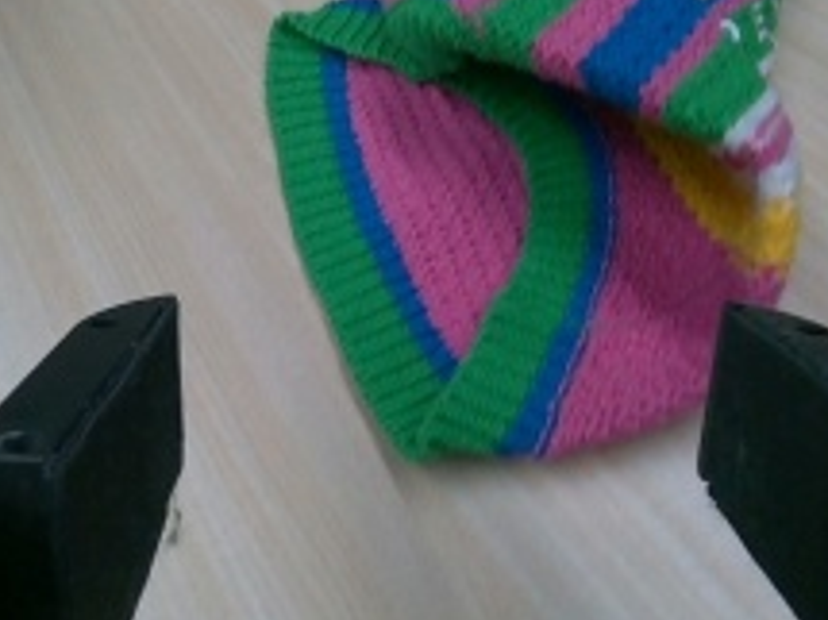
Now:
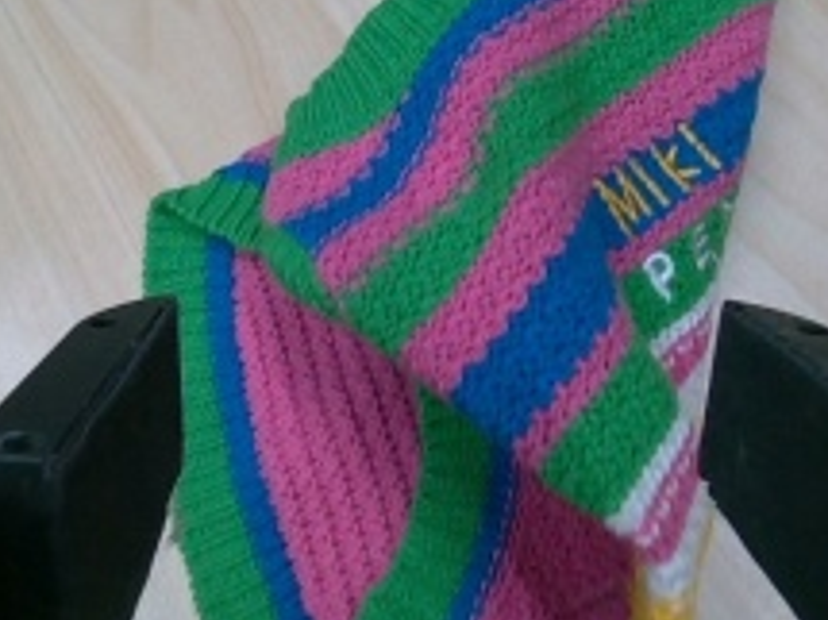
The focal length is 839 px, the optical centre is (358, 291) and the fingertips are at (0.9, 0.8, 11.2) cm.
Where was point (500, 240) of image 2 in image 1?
out of view
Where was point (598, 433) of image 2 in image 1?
[709, 81]
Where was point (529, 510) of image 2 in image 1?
[629, 234]
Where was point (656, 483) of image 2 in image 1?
[760, 117]
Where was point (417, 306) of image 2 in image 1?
[543, 14]
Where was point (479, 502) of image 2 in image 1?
[585, 227]
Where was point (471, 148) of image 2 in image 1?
out of view
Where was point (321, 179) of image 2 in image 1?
out of view
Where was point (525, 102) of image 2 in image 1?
out of view
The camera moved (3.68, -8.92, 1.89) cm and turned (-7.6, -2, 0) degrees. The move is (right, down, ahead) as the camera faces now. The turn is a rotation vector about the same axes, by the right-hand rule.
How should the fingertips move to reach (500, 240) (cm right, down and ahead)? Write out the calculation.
Same point in image 1: out of view, so can't triangulate
Estimated depth ≈ 16.1 cm
Right of the camera = (x - centre x) · depth / focal length = (500 - 358) · 16.1 / 839 = 2.7 cm
Down from the camera = (y - centre y) · depth / focal length = (240 - 291) · 16.1 / 839 = -1.0 cm
Offset = (right, down, depth) - fingertips = (2.7, -1.0, 16.1) - (0.9, 0.8, 11.2) = (1.8, -1.8, 4.9) cm
If I closed now, would that point be between the fingertips? no
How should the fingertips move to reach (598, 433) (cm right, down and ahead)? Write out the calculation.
Same point in image 1: (709, 81)
Lens distortion: small
With the camera's turn undone = (709, 81) rotated by (7.6, 2, 0) degrees = (760, -47)
Disparity in y = -47 - 433 = -480 px
Pixels from centre = -47 - 291 = -338 px
Depth = (focal length · move down - pixels from centre · move ahead) / disparity = (839 · (-8.92) - (-338) · 1.89) / (-480) = (-7483.88 - (-638.82)) / (-480) = -6845.06 / (-480) = 14.3 cm
Right of the camera = (x - centre x) · depth / focal length = (598 - 358) · 14.3 / 839 = 4.1 cm
Down from the camera = (y - centre y) · depth / focal length = (433 - 291) · 14.3 / 839 = 2.4 cm
Offset = (right, down, depth) - fingertips = (4.1, 2.4, 14.3) - (0.9, 0.8, 11.2) = (3.2, 1.6, 3.1) cm
If I closed now, would that point be between the fingertips? no
